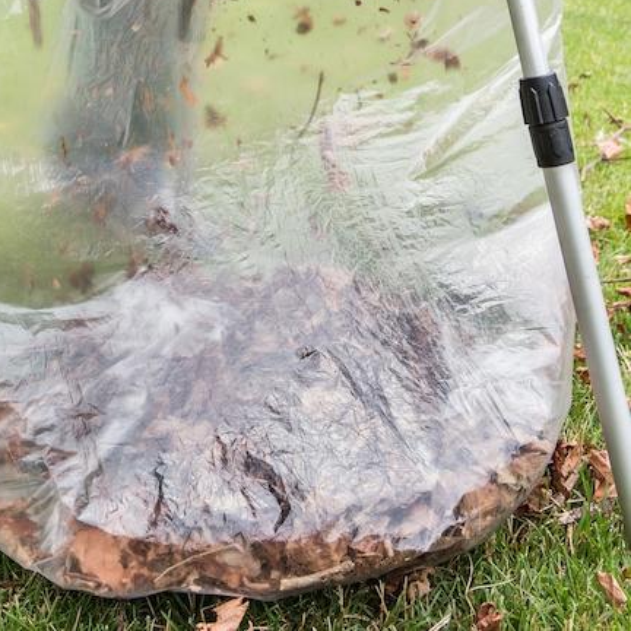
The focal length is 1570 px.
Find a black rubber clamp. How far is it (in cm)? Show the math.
Pixel: (547, 120)
Edges: (538, 78), (557, 165)
Apparent size = √((557 − 538)² + (165 − 78)²) = 89 px
True size ≈ 8.3 cm
Depth = focal length × true size / apparent size = 1570 × 8.3 / 89 = 146.4 cm
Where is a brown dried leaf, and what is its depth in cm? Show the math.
Pixel: (566, 466)
Edges: (563, 494), (570, 443)
Apparent size = √((570 − 563)² + (494 − 443)²) = 51 px
True size ≈ 5.7 cm
Depth = focal length × true size / apparent size = 1570 × 5.7 / 51 = 175.5 cm
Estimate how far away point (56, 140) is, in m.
1.626
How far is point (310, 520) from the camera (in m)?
1.530
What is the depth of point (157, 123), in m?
1.715
